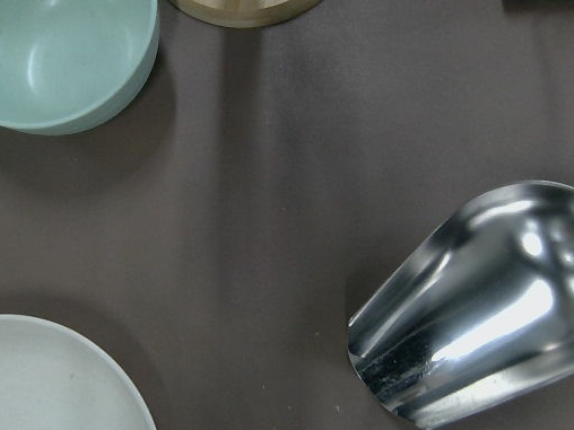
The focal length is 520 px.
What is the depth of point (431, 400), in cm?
27.4
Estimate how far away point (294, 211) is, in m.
0.32
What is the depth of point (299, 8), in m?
0.33
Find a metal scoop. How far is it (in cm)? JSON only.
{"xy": [497, 309], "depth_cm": 27.0}
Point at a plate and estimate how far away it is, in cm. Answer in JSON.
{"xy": [18, 424], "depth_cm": 31.5}
